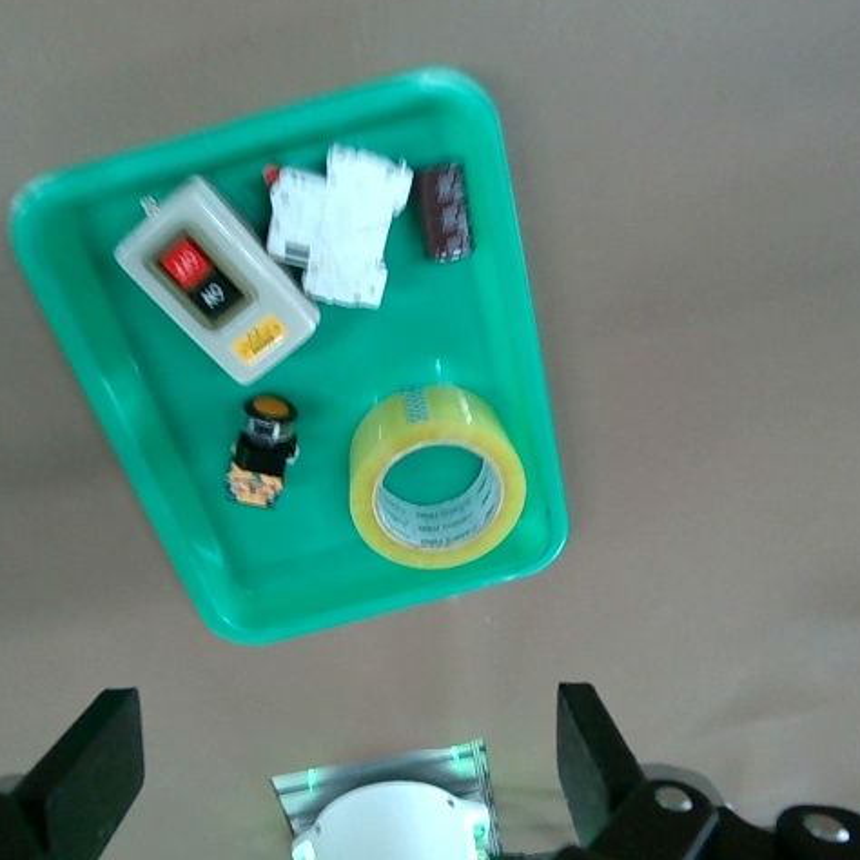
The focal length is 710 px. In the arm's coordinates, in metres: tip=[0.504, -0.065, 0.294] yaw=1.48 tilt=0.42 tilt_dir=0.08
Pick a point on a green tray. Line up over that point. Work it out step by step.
Green tray: at (285, 570)
Going straight down, the gripper lands at: (341, 303)
Error right in the picture ~ -0.051 m
Error up in the picture ~ -0.199 m
Picture right, in the arm's axes = (cos(yaw), sin(yaw)) = (cos(1.48), sin(1.48)) = (0.091, 0.996)
Picture up, in the arm's axes = (-sin(yaw), cos(yaw)) = (-0.996, 0.091)
Move = error right * picture right + error up * picture up = -0.051 * (0.091, 0.996) + (-0.199) * (-0.996, 0.091) = (0.194, -0.069) m
Goal = tip + move = (0.504, -0.065) + (0.194, -0.069) = (0.698, -0.134) m
Length of the move = sqrt(0.194**2 + (-0.069)**2) = 0.206 m
Lined up already (within 0.02 m)? 0.206 >= 0.02, so no
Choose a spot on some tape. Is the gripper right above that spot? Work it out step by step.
Tape: at (425, 534)
Going straight down, the gripper lands at: (341, 303)
Error right in the picture ~ 0.048 m
Error up in the picture ~ -0.149 m
Picture right, in the arm's axes = (cos(yaw), sin(yaw)) = (cos(1.48), sin(1.48)) = (0.091, 0.996)
Picture up, in the arm's axes = (-sin(yaw), cos(yaw)) = (-0.996, 0.091)
Move = error right * picture right + error up * picture up = 0.048 * (0.091, 0.996) + (-0.149) * (-0.996, 0.091) = (0.153, 0.034) m
Goal = tip + move = (0.504, -0.065) + (0.153, 0.034) = (0.657, -0.031) m
Length of the move = sqrt(0.153**2 + 0.034**2) = 0.157 m
Lined up (within 0.02 m)? 0.157 >= 0.02, so no
